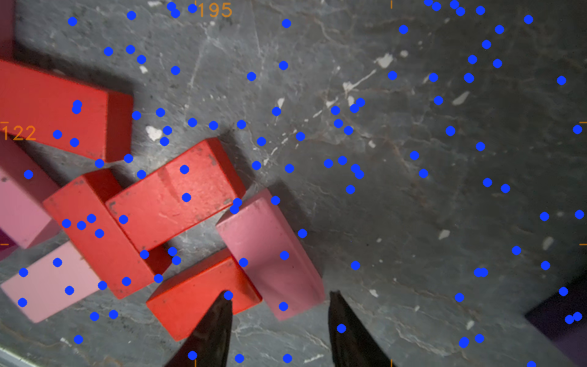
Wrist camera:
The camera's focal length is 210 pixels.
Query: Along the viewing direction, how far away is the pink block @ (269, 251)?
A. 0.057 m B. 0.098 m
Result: B
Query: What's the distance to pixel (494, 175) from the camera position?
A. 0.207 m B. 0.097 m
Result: B
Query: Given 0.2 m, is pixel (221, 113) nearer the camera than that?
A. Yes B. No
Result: A
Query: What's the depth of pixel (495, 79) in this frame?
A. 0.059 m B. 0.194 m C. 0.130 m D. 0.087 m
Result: D
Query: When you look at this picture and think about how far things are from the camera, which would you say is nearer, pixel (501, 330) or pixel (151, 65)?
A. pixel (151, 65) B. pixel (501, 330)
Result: A
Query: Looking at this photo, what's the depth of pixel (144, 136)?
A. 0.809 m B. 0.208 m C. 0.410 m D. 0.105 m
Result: D
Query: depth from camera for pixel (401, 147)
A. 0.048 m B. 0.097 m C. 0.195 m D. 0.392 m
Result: B
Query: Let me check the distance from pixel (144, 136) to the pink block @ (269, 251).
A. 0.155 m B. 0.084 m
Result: B
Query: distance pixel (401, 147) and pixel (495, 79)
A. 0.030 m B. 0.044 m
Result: B
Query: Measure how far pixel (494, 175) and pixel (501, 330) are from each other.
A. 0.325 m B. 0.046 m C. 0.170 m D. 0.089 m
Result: D
